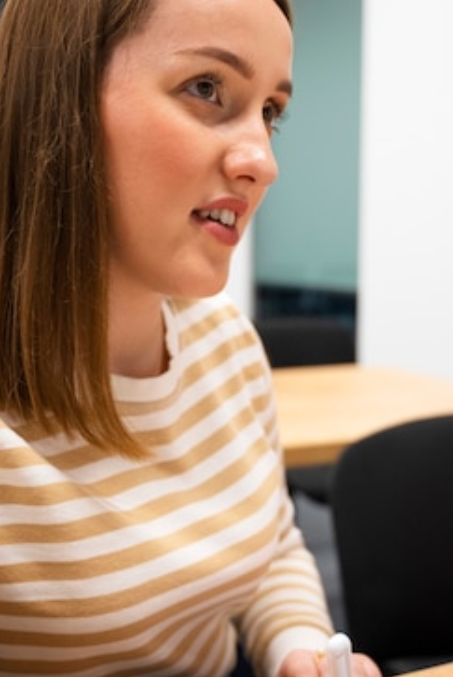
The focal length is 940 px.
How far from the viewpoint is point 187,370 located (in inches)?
41.6

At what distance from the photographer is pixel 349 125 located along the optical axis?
4090mm

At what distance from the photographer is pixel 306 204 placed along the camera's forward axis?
4470 millimetres

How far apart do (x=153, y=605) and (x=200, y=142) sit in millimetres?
412

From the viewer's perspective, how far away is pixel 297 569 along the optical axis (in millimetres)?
1105

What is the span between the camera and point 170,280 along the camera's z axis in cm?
87

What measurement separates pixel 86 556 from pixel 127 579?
45 millimetres

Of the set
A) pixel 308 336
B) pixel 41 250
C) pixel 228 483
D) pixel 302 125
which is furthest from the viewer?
pixel 302 125

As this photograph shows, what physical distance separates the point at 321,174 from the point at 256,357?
324 cm

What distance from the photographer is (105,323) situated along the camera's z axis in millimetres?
858

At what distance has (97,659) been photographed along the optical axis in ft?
2.73

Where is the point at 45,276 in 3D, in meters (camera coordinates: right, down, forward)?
(-0.16, -0.05, 0.83)

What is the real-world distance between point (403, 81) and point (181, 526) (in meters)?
3.02

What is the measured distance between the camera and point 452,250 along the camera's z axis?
3.43 m

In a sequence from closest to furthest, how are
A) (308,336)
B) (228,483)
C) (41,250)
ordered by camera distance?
1. (41,250)
2. (228,483)
3. (308,336)

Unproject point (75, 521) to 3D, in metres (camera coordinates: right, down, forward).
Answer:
(-0.13, 0.16, 0.81)

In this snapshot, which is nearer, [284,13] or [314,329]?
[284,13]

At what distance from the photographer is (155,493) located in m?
0.90

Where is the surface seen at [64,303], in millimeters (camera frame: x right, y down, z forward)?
(-144, -31, 835)

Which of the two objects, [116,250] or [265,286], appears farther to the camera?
[265,286]

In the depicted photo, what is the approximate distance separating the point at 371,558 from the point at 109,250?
0.68m

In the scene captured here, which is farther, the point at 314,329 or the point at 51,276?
the point at 314,329

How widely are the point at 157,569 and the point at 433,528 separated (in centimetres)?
65
